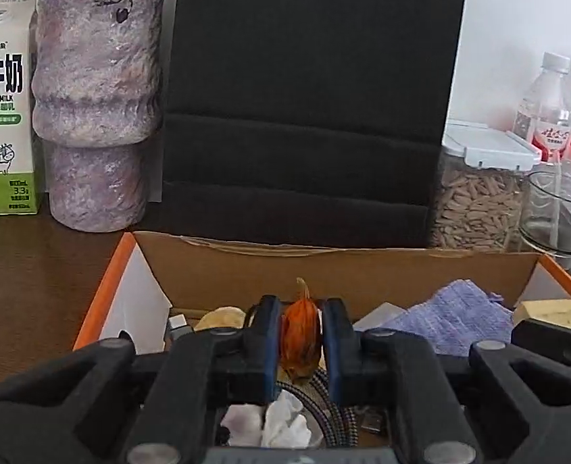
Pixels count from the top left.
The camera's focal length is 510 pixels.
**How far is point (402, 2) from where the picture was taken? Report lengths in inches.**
Around 15.4 in.

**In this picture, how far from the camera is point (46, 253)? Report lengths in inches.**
I'd say 17.2 in.

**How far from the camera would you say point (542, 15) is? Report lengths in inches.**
It's about 19.5 in away.

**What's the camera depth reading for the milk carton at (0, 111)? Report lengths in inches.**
Estimated at 17.4 in.

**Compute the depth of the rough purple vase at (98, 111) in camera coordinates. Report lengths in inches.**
Looks like 16.5 in.

